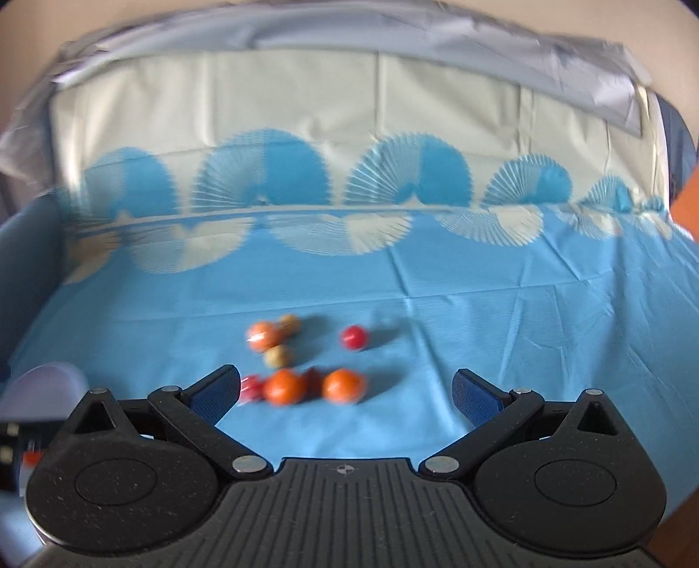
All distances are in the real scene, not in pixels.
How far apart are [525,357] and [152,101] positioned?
0.75 m

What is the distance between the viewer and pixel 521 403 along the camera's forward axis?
82 mm

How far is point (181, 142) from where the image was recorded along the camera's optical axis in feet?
1.69

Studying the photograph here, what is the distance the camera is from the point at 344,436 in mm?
285

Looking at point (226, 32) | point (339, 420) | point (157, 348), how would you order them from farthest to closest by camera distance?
point (226, 32) → point (157, 348) → point (339, 420)

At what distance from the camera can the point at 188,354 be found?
14.39 inches

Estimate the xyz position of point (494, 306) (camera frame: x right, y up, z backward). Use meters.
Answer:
(0.201, -0.019, -0.417)

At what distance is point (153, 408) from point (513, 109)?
757mm

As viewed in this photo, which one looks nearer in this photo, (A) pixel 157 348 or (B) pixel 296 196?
(A) pixel 157 348

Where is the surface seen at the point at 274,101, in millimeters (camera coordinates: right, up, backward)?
(-132, 348, -512)

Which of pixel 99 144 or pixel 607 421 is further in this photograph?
pixel 99 144

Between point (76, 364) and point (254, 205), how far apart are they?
1.398 ft

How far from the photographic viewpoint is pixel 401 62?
1.635 feet

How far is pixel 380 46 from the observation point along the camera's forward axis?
1.553 feet

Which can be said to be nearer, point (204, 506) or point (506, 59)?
point (204, 506)

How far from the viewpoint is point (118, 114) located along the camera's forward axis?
0.46 meters

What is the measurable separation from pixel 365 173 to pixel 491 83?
1.112 feet

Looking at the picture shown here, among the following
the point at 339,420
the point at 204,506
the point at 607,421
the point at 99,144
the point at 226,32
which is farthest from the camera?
the point at 99,144

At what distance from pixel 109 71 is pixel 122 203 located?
0.29 metres

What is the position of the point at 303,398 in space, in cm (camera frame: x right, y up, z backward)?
(-4.5, -10.7, -31.8)

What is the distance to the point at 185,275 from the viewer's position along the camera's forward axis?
0.49 m

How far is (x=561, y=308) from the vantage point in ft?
1.33

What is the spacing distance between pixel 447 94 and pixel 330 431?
609 millimetres
